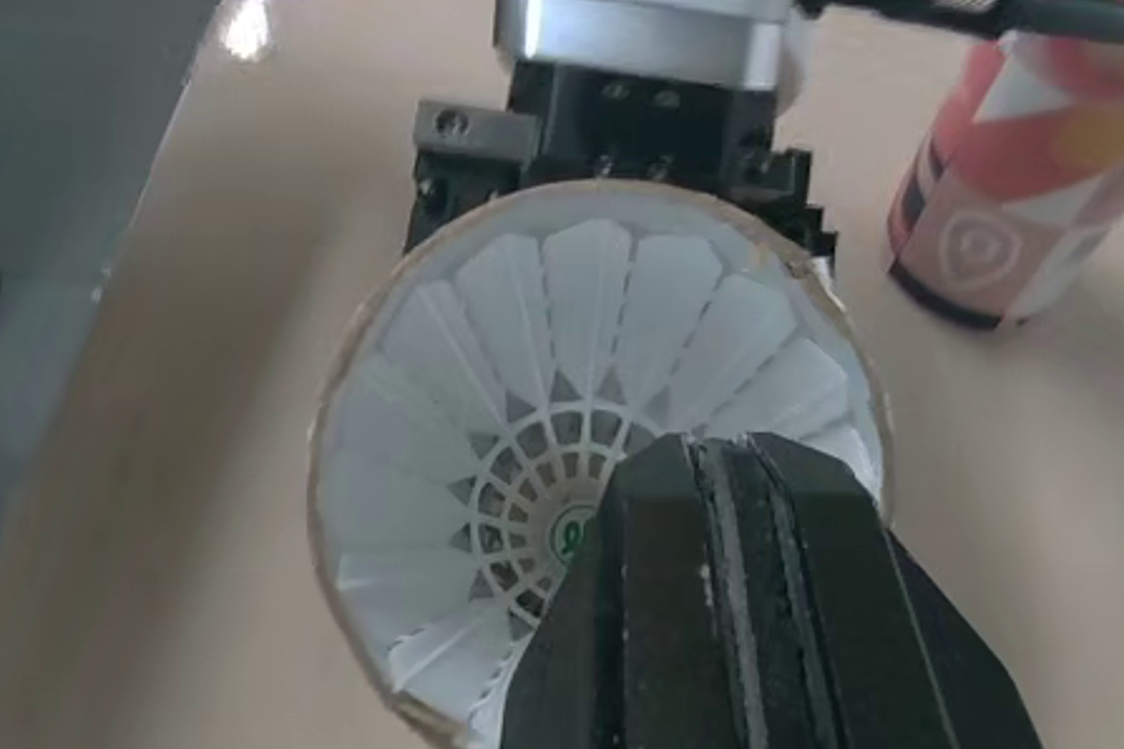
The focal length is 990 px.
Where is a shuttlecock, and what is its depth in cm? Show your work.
Position in the image: (559, 353)
Edges: (327, 601), (795, 261)
Size in pixels = √((795 − 327)² + (601 − 261)²) = 578 px
True size ≈ 7.5 cm
Depth = focal length × true size ÷ size in pixels = 990 × 7.5 ÷ 578 = 12.8 cm
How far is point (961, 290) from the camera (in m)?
0.302
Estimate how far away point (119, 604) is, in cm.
22.6
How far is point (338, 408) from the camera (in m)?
0.129
